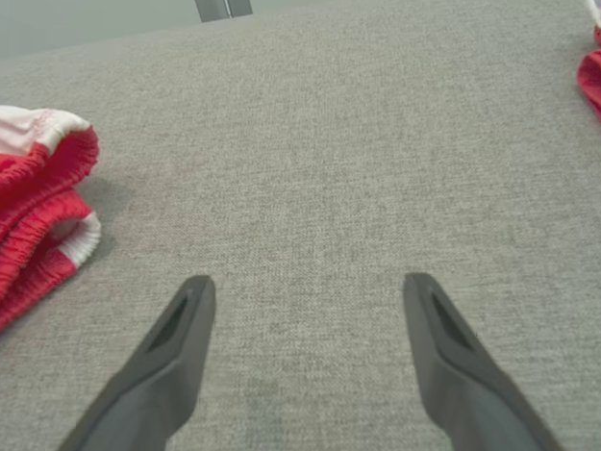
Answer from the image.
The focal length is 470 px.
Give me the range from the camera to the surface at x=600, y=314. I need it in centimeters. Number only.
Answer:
12.8
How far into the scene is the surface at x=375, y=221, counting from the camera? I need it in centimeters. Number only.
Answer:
16.1
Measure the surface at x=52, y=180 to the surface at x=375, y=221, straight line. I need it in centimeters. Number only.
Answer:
11.1
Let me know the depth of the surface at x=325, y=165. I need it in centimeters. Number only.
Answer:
18.5
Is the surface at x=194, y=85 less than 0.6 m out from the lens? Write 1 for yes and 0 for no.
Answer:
1
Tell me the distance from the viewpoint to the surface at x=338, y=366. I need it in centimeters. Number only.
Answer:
12.8
